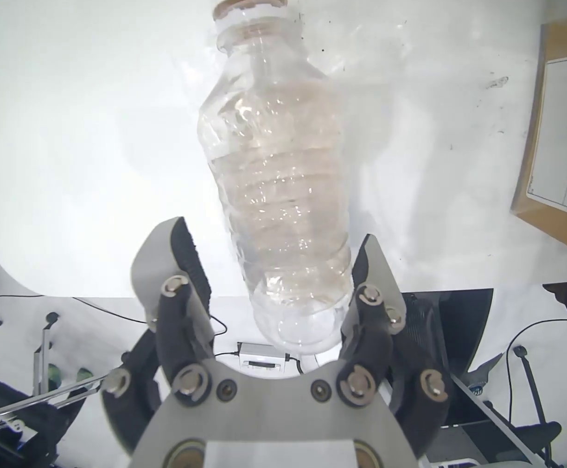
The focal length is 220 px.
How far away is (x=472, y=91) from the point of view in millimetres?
113

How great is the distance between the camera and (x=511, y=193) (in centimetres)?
13.8

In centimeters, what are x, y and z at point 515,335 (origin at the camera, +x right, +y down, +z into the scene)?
(66.4, 29.1, 59.3)

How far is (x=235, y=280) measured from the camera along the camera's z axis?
0.185 metres

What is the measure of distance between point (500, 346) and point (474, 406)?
21.2cm

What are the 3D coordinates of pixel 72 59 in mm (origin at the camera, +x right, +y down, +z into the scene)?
(-124, -103, 113)

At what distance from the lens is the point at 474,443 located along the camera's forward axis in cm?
48.4

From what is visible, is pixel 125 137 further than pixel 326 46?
Yes

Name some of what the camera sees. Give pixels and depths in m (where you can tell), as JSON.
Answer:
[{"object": "white counter", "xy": [81, 125], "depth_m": 0.132}, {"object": "clear bottle", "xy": [276, 149]}]

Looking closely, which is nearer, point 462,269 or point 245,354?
point 462,269

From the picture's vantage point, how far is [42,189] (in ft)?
0.507

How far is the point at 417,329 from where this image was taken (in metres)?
0.638

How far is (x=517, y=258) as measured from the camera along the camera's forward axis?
162 mm

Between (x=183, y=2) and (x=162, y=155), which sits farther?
(x=162, y=155)

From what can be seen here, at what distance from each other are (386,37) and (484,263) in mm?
169

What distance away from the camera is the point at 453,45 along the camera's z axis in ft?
0.340

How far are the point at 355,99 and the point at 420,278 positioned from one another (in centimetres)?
13.9

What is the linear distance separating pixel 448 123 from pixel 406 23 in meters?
0.056
